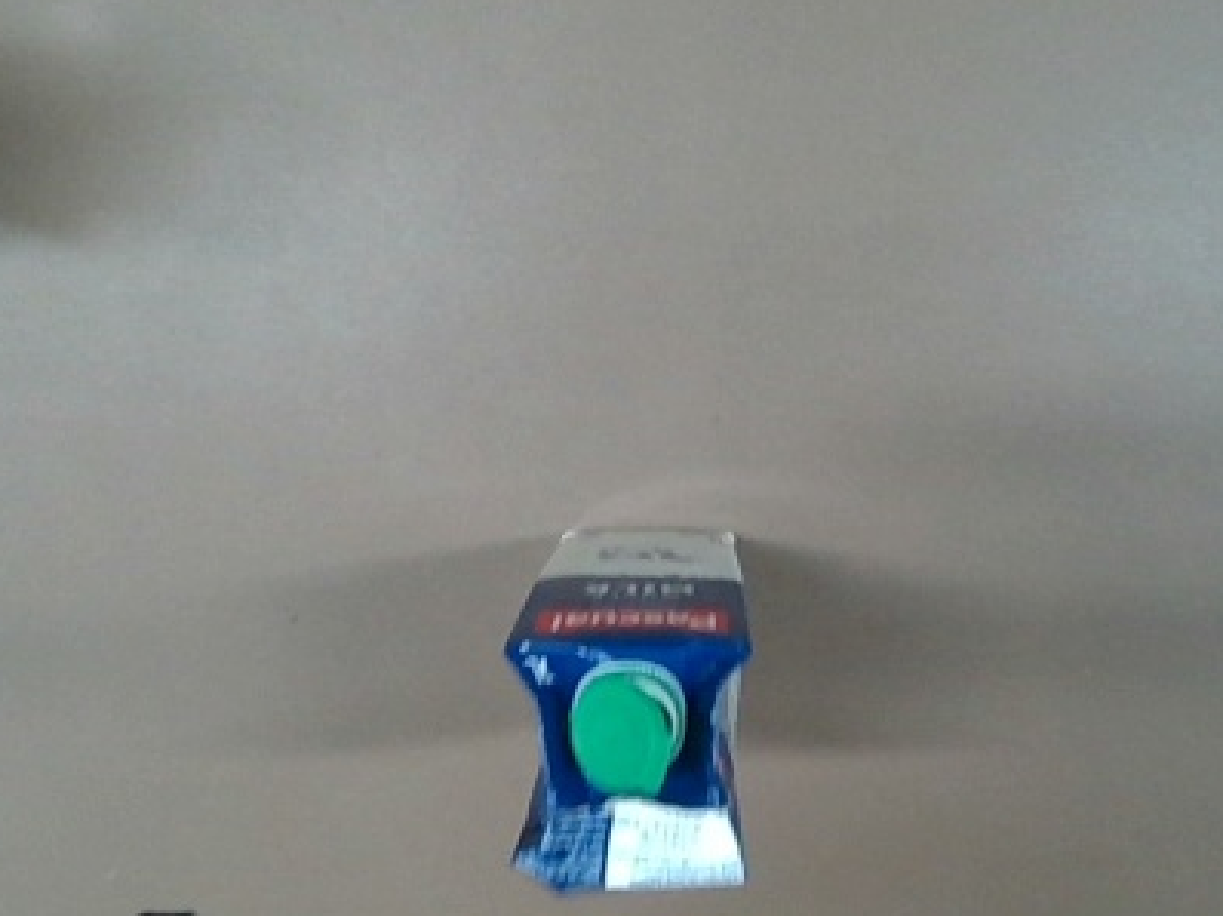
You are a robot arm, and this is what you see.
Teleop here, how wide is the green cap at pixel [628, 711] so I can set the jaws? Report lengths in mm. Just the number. 31
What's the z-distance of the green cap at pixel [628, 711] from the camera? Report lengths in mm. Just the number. 328
